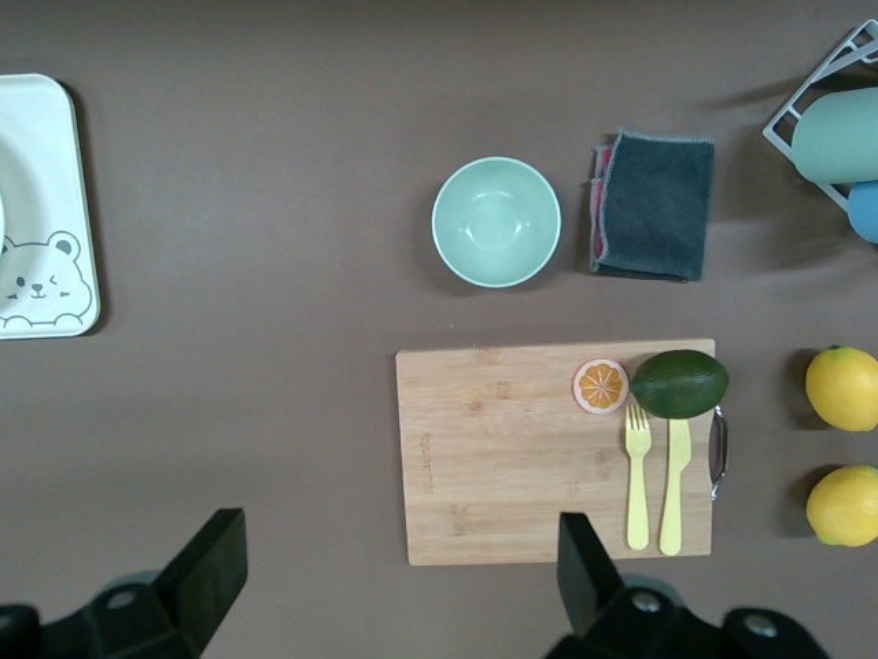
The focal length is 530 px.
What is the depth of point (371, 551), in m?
0.60
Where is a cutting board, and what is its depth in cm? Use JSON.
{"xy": [504, 453], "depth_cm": 56.8}
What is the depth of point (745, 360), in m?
0.56
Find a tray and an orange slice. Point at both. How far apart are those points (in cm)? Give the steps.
Tray: pixel (47, 261), depth ≈ 56.8 cm
Orange slice: pixel (601, 378), depth ≈ 55.0 cm
Difference across the image ≈ 60.5 cm
Depth difference = 56.8 - 55.0 = 1.8 cm
Distance = sqrt(difference across the image^2 + depth difference^2) = sqrt(60.5^2 + 1.8^2) = 60.5 cm
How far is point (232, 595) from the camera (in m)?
0.14
